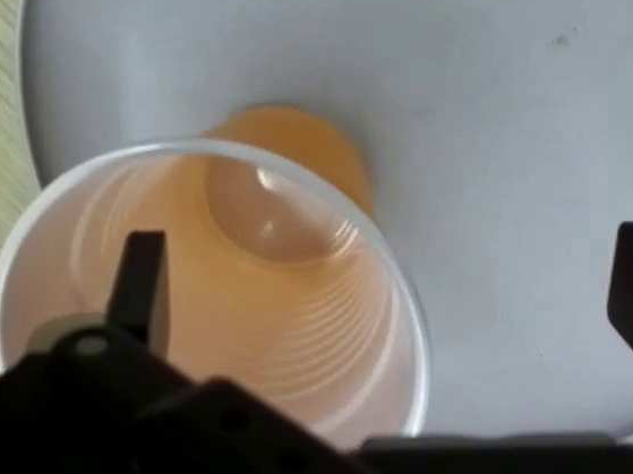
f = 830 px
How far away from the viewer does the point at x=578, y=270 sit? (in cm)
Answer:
28 centimeters
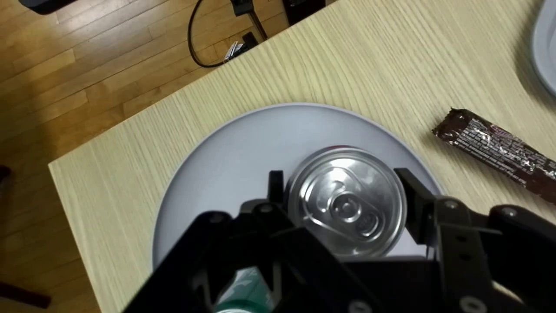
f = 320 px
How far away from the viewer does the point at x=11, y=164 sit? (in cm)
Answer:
134 centimeters
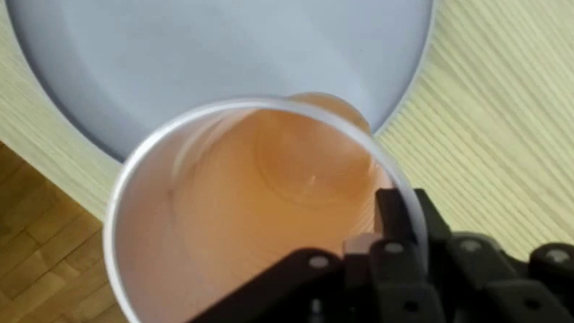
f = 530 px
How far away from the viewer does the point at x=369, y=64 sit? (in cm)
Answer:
34 centimeters
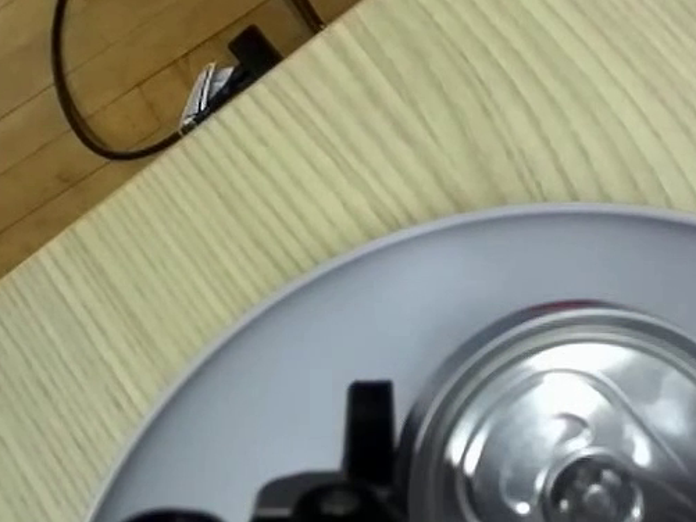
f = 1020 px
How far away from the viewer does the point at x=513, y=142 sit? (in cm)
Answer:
28 centimeters
